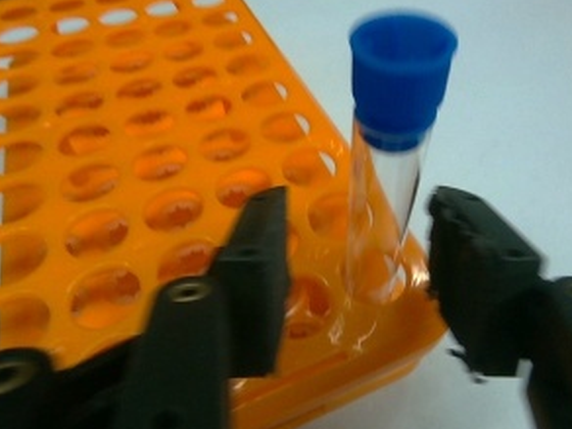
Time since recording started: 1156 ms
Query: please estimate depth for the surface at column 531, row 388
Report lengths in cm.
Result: 6.9 centimeters.
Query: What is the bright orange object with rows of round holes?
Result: A test tube rack
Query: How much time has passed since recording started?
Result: 1156 ms have passed since recording started.
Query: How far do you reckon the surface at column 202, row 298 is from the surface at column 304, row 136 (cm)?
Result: 9.6 centimeters.
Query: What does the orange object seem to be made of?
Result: It seems to be made of plastic.
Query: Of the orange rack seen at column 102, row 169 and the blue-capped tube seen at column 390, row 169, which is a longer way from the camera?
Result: The orange rack.
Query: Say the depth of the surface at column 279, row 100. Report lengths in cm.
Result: 16.9 centimeters.
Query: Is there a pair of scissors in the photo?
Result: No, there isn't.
